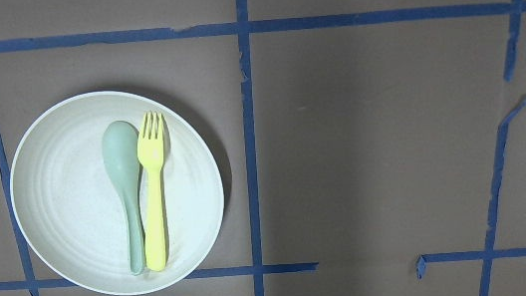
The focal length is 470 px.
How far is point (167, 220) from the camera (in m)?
0.467
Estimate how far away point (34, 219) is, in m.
0.453
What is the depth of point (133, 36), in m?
0.412
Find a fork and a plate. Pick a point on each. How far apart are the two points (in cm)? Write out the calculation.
Fork: pixel (151, 135), depth: about 42.3 cm
Plate: pixel (65, 199), depth: about 46.0 cm
Gap in the image plane: about 11.0 cm
Depth gap = 46.0 - 42.3 = 3.7 cm
Distance = sqrt(gap in the image plane^2 + depth gap^2) = sqrt(11.0^2 + 3.7^2) = 11.6 cm
